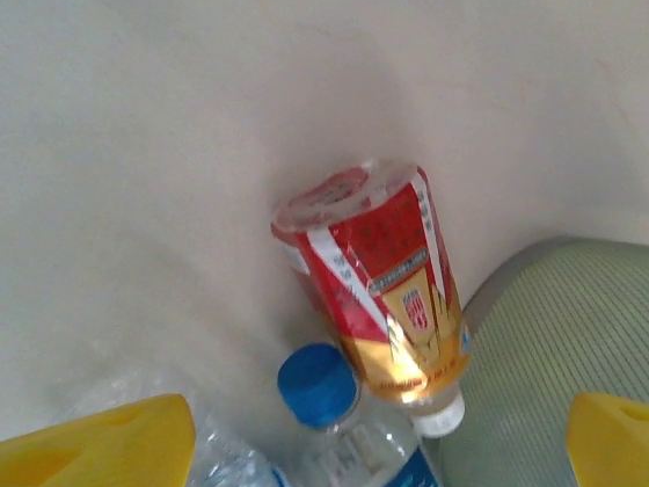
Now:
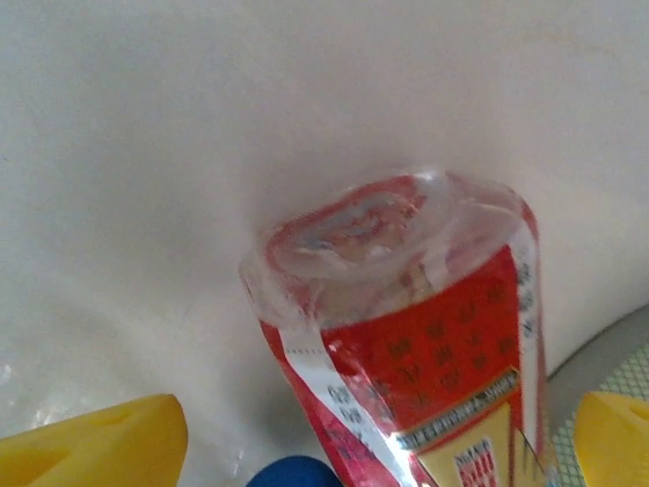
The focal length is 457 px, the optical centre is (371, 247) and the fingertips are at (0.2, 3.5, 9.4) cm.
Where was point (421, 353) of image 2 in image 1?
[376, 235]
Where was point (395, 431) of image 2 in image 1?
[369, 279]
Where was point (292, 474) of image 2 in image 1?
[310, 352]
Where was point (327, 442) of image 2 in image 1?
[334, 302]
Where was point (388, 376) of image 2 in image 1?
[362, 247]
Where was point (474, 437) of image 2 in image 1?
[409, 286]
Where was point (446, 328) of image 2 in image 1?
[386, 223]
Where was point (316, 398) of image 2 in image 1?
[327, 268]
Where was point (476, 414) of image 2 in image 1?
[408, 272]
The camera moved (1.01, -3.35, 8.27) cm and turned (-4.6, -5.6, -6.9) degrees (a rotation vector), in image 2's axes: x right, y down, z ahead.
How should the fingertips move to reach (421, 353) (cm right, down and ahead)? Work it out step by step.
Same point in image 1: (376, 235)
Lens distortion: small
Without the rotation = (376, 235) rotated by (4.6, 5.6, 6.9) degrees = (425, 201)
Parallax in y = 201 - 353 = -152 px
Pixels from centre = 201 - 247 = -46 px
Depth = (focal length * move down - pixels from centre * move ahead) / parallax = (457 * (-3.35) - (-46) * 8.27) / (-152) = (-1530.95 - (-380.42)) / (-152) = -1150.53 / (-152) = 7.6 cm
Right of the camera = (x - centre x) * depth / focal length = (421 - 371) * 7.6 / 457 = 0.8 cm
Down from the camera = (y - centre y) * depth / focal length = (353 - 247) * 7.6 / 457 = 1.8 cm
From the fingertips = (right, down, depth) - fingertips = (0.8, 1.8, 7.6) - (0.2, 3.5, 9.4) = (0.6, -1.7, -1.8) cm
Is that point where the fingertips would close? no
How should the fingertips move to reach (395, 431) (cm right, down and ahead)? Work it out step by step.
Same point in image 1: (369, 279)
Lens distortion: small
Without the rotation = (369, 279) rotated by (4.6, 5.6, 6.9) degrees = (412, 245)
Parallax in y = 245 - 431 = -186 px
Pixels from centre = 245 - 247 = -2 px
Depth = (focal length * move down - pixels from centre * move ahead) / parallax = (457 * (-3.35) - (-2) * 8.27) / (-186) = (-1530.95 - (-16.54)) / (-186) = -1514.41 / (-186) = 8.1 cm
Right of the camera = (x - centre x) * depth / focal length = (395 - 371) * 8.1 / 457 = 0.4 cm
Down from the camera = (y - centre y) * depth / focal length = (431 - 247) * 8.1 / 457 = 3.3 cm
From the fingertips = (right, down, depth) - fingertips = (0.4, 3.3, 8.1) - (0.2, 3.5, 9.4) = (0.2, -0.2, -1.3) cm
Is that point where the fingertips would close? yes
